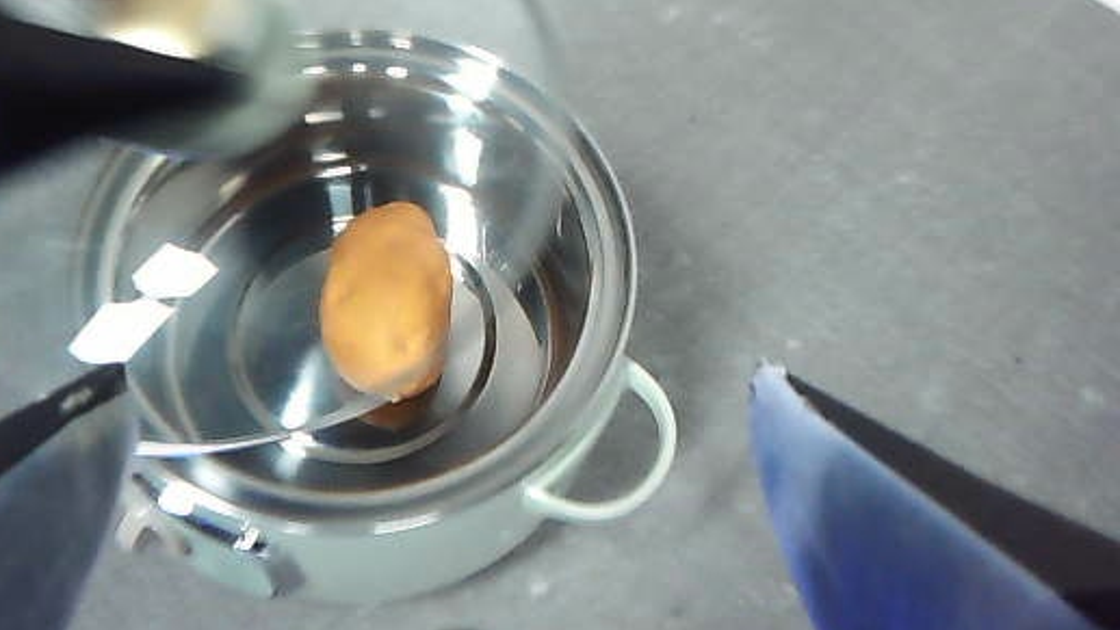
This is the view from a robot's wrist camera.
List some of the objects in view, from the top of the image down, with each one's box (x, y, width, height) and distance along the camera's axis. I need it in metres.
stainless steel pot: [80, 32, 596, 570]; 0.460 m
orange potato: [318, 201, 135, 200]; 0.430 m

